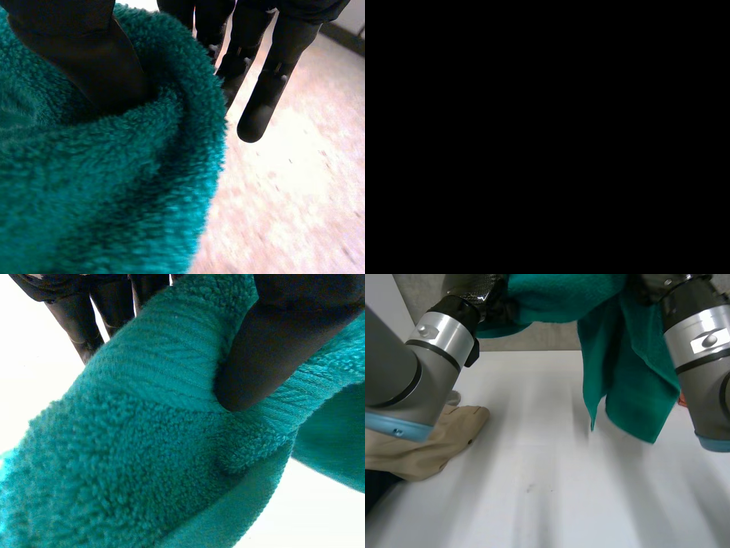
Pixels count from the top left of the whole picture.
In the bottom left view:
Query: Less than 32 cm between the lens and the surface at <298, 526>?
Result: no
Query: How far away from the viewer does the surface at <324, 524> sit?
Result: 64.3 cm
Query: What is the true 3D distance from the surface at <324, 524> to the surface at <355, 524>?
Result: 7.8 cm
